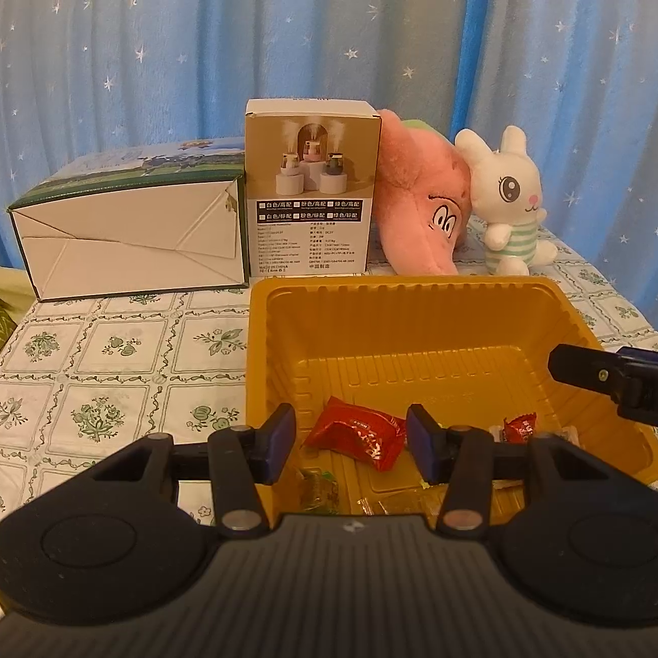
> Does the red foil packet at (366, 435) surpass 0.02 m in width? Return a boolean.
true
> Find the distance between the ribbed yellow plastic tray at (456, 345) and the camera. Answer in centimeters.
about 33.7 cm
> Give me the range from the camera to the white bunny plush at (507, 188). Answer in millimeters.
about 381 mm
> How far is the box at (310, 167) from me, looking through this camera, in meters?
about 0.351 m
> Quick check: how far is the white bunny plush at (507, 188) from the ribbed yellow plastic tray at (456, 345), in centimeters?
about 19.3 cm
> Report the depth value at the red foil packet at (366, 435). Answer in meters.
about 0.233 m
